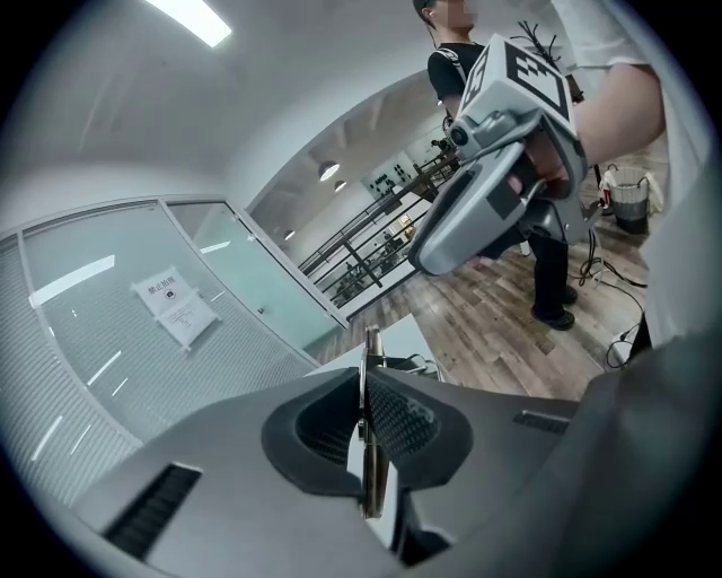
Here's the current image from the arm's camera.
When you look at this picture and think about how far things are from the camera, which would you say is nearer, the surface at (416, 262) or the surface at (316, 340)?
a: the surface at (316, 340) b: the surface at (416, 262)

b

Relative to the camera, is the surface at (275, 344) nearer than the surface at (311, 387)?
a: No b: Yes

a

Checking: how far is the surface at (279, 309) from my camera right now?
a: 2.25 m b: 1.07 m

a

Could you estimate how far the surface at (283, 288) is from the camera?
a: 0.46 m b: 2.11 m c: 0.99 m

b

how far away is the surface at (360, 327) from the camera in this shot
a: 2.23 m b: 1.38 m

a

how far between the surface at (311, 387) and the surface at (360, 327)
a: 2.22 m b: 0.74 m c: 1.28 m

a

